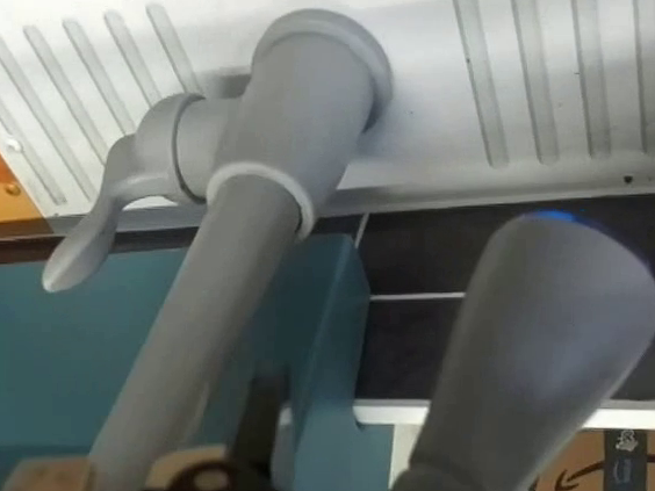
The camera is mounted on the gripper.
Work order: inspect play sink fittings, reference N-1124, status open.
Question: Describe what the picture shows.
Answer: A grey tap with a side lever is fixed to a ridged, pale metallic panel, with a teal surface, dark tiles with white lines and part of a cardboard box also in view.

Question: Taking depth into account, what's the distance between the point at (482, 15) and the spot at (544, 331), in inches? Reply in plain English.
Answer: Straight-line distance, the point at (482, 15) to the spot at (544, 331): 6.1 inches.

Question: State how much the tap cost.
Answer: Can't tell from the photo.

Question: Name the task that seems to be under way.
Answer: The gripper seems to be reaching toward a tap, perhaps to work its handle.

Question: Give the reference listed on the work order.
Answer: The work order's reference is N-1124.

